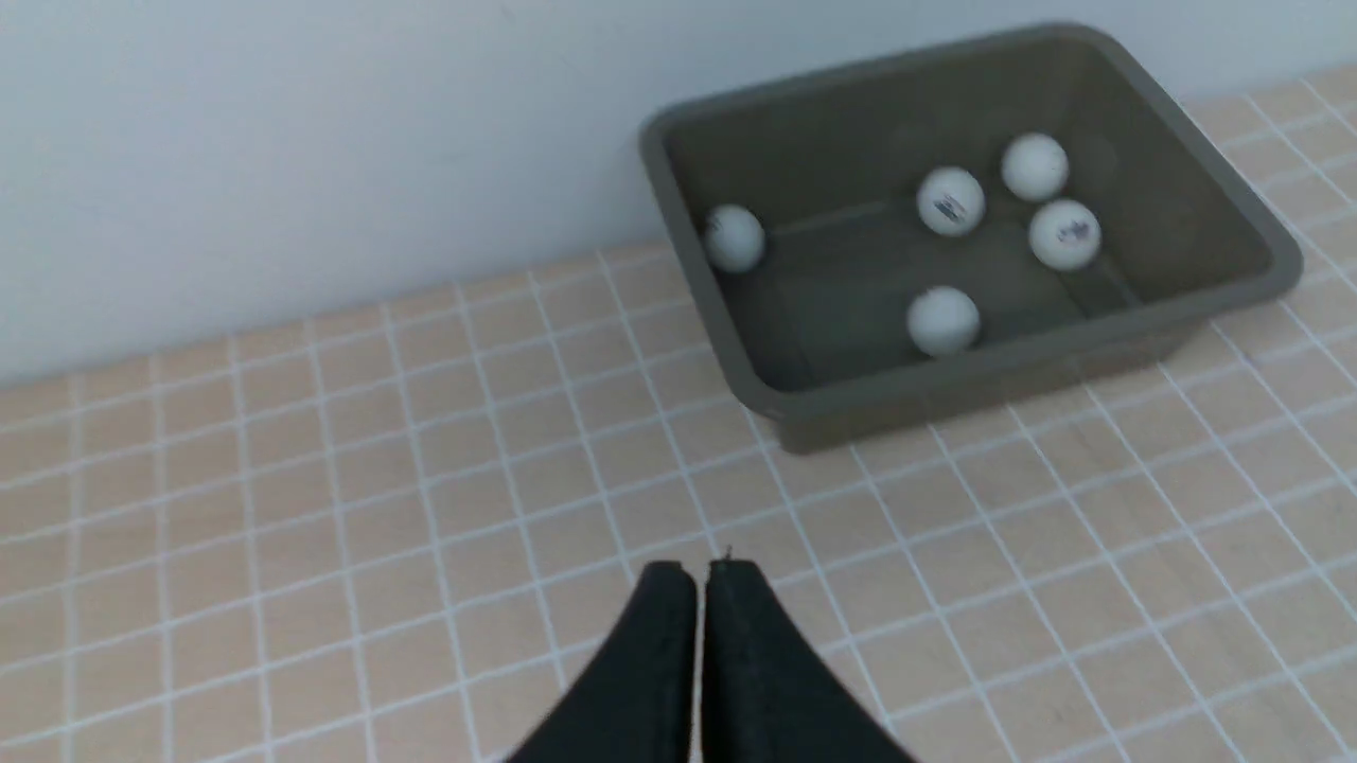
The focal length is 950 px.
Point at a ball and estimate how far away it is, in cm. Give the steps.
Pixel: (943, 319)
Opposite edges: (906, 321), (980, 321)
Size in pixels = 980 - 906 = 74 px
Real size ≈ 4.0 cm
Depth = focal length × real size / size in pixels = 950 × 4.0 / 74 = 51.4 cm
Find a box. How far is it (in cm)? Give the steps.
Pixel: (1250, 238)
Opposite edges: (687, 279), (1214, 147)
Size in pixels = √((1214 - 687)² + (279 - 147)²) = 543 px
Real size ≈ 30.5 cm
Depth = focal length × real size / size in pixels = 950 × 30.5 / 543 = 53.4 cm
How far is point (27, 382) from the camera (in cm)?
59.1
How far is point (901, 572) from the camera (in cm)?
50.1
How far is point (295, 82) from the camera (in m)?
0.491
